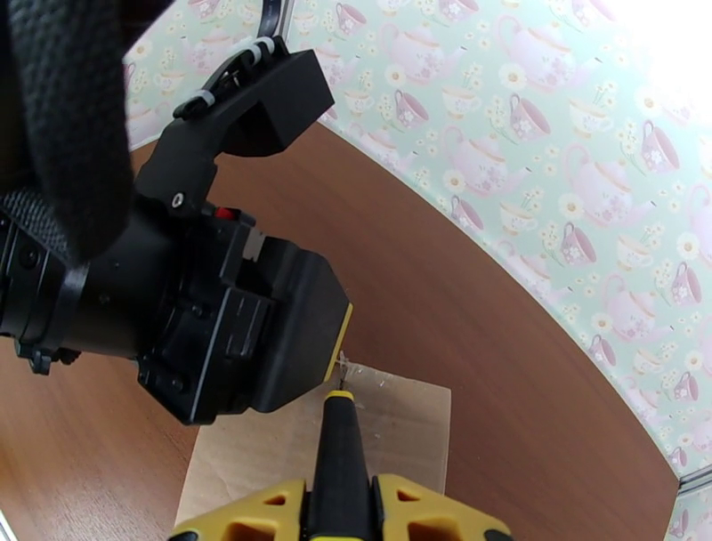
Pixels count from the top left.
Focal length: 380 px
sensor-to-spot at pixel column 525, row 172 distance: 451 mm
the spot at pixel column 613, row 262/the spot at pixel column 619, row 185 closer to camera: the spot at pixel column 619, row 185
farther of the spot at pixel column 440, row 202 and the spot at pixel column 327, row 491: the spot at pixel column 440, row 202
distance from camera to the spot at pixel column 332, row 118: 626 mm
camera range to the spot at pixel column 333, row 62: 549 mm
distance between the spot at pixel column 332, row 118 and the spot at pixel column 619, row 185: 495 mm
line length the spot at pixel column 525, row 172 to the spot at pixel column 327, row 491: 504 mm
